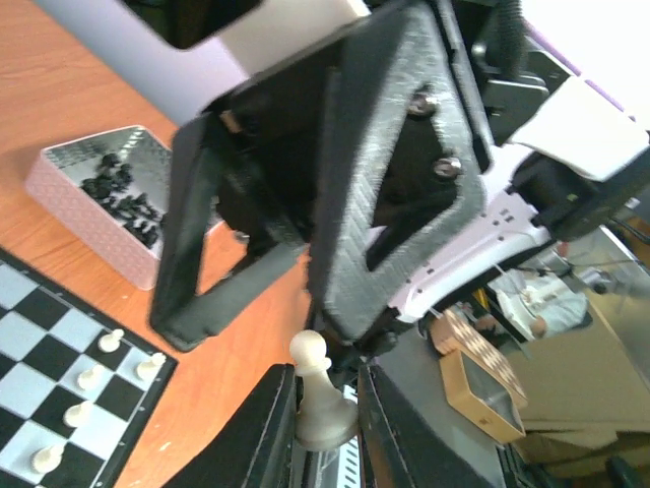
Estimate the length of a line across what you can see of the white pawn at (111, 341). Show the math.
Real size ≈ 2.3 cm
Edges: (100, 348), (123, 335)
Size in pixels = √((123 - 100)² + (348 - 335)²) = 26 px
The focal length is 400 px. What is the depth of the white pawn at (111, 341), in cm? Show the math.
Depth = focal length · real size / size in pixels = 400 · 2.3 / 26 = 35.4 cm
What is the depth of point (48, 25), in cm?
60.8
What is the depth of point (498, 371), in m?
0.93
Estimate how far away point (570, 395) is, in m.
2.32
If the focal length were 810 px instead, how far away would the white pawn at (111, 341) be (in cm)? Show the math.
Depth = focal length · real size / size in pixels = 810 · 2.3 / 26 = 71.7 cm
